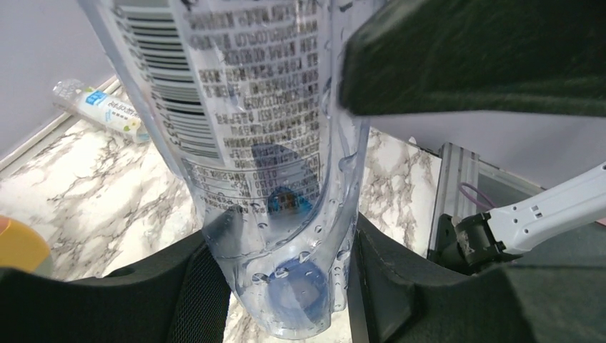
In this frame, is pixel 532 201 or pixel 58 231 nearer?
pixel 532 201

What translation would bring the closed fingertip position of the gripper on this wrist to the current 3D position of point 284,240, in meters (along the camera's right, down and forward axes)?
(0.002, -0.002, -0.072)

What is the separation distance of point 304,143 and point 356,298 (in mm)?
63

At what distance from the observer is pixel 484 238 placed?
1.507ft

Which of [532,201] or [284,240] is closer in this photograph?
[284,240]

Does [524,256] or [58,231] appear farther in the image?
[524,256]

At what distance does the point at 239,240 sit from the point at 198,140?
0.104ft

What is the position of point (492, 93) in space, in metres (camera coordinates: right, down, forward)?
(0.032, -0.014, 0.053)

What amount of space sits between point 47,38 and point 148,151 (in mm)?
234

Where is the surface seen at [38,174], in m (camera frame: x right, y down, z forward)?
(-0.446, -0.002, 0.511)

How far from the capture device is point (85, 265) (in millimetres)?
452

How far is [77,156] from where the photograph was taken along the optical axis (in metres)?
0.54

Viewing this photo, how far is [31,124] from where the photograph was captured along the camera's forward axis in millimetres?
538

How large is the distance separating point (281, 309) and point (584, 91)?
0.10 m

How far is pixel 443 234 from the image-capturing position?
592 mm

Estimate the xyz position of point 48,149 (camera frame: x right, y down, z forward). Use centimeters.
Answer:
(-45.2, -4.5, 53.7)

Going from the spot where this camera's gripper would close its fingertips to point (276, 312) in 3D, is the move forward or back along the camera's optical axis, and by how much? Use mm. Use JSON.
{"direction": "back", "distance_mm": 45}

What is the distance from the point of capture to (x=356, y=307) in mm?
100

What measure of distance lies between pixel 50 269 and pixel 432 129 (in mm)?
755

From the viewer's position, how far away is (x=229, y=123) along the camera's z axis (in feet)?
0.17

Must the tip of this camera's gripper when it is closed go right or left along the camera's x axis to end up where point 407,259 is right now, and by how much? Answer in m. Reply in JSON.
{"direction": "right", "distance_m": 0.035}

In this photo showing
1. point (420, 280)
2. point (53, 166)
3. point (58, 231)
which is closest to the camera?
point (420, 280)

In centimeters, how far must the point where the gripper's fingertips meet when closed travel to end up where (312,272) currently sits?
5.9

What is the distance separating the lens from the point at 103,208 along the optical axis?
502mm

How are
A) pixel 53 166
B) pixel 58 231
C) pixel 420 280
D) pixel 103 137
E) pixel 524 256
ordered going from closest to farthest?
pixel 420 280, pixel 58 231, pixel 53 166, pixel 103 137, pixel 524 256

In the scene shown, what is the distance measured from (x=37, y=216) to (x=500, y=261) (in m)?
0.71

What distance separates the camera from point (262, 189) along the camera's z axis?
6.3 cm
